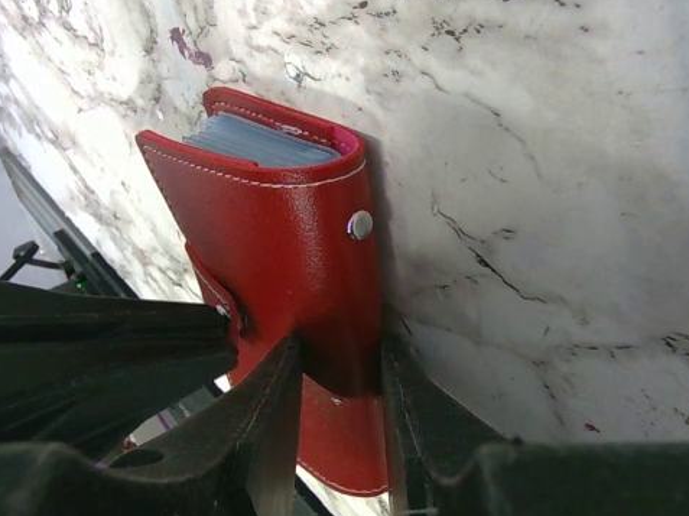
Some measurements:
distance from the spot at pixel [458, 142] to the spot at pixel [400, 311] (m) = 0.053
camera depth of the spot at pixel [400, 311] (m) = 0.143
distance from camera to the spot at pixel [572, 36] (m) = 0.078
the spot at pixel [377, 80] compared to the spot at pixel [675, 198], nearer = spot at pixel [675, 198]
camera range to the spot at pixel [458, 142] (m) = 0.103
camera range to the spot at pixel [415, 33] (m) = 0.100
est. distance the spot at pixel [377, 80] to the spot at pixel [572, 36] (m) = 0.043
